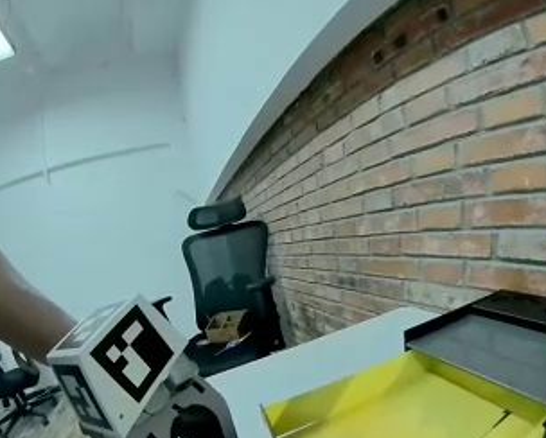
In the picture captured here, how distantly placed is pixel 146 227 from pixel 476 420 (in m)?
2.758

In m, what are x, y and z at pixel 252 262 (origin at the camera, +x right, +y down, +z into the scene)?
(-0.112, 0.228, 1.440)

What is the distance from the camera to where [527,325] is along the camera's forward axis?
244 millimetres

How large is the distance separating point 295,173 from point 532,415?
1055mm

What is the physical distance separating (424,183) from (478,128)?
0.162m

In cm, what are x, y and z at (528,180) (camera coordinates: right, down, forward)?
(39.6, -9.3, 33.8)

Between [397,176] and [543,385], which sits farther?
[397,176]

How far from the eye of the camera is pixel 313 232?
1.036 meters

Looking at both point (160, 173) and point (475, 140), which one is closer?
point (475, 140)

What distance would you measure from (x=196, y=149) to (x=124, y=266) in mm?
1226

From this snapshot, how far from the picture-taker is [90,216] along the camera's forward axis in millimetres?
2379

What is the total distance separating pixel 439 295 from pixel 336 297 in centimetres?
45.2

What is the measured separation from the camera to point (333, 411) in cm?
25.7

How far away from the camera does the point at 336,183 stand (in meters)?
0.861

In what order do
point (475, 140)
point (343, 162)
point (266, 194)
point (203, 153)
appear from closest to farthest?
point (475, 140)
point (343, 162)
point (266, 194)
point (203, 153)

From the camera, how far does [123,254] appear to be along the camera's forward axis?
2.430 m

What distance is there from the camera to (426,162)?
0.538 meters

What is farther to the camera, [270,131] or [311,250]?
[270,131]

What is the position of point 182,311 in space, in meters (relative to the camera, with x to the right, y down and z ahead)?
(-0.908, 0.857, 2.511)

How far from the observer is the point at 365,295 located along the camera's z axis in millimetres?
768

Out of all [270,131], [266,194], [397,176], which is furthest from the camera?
[266,194]

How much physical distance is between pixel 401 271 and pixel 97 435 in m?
0.662

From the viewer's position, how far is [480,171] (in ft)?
1.387
